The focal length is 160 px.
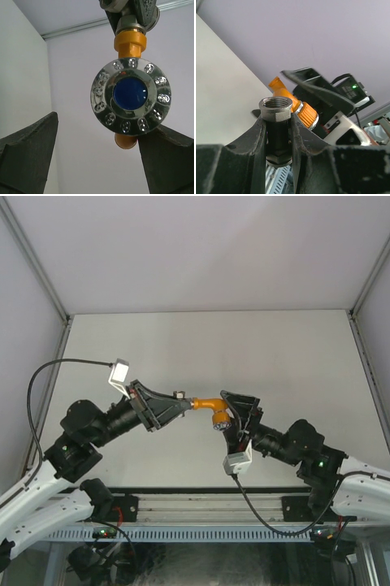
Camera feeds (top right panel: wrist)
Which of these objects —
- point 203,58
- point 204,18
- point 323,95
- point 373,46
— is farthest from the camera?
point 204,18

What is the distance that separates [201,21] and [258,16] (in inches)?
11.23

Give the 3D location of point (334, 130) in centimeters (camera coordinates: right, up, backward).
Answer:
(7.2, -5.8, -28.0)

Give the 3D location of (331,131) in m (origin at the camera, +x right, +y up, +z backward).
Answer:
(0.068, -0.060, -0.282)

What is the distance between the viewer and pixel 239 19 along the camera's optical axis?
766 millimetres

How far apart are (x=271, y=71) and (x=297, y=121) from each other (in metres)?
0.742

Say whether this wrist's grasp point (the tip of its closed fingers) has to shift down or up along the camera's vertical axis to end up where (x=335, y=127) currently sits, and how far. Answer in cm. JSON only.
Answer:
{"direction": "down", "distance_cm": 3.5}

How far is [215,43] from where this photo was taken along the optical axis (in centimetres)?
71.6

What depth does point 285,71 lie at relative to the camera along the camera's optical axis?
0.224 metres

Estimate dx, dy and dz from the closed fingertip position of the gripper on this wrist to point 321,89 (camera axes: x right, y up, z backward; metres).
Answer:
(0.055, 0.030, -0.093)

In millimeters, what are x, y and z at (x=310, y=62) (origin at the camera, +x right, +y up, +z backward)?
(82, 169, -769)

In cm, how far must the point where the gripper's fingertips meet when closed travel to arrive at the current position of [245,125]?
45.2

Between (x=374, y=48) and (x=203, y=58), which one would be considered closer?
(x=203, y=58)

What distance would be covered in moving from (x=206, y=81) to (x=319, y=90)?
0.471 m

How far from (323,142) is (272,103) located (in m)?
0.063

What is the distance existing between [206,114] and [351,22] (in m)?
0.658

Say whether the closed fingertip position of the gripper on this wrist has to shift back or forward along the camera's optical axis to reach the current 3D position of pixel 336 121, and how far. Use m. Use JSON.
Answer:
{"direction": "forward", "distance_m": 0.127}

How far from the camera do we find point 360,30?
0.671 metres

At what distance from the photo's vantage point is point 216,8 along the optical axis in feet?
2.526

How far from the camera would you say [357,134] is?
0.260 m

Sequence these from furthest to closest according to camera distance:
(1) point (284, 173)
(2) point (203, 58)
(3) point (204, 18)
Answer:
(3) point (204, 18)
(2) point (203, 58)
(1) point (284, 173)

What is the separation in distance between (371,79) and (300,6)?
45.5 cm

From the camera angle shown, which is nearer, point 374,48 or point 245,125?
point 245,125

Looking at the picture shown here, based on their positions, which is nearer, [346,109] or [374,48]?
[346,109]

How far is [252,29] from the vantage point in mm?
772

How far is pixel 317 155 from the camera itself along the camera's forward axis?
1.63 inches

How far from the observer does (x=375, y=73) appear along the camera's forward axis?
72.4cm
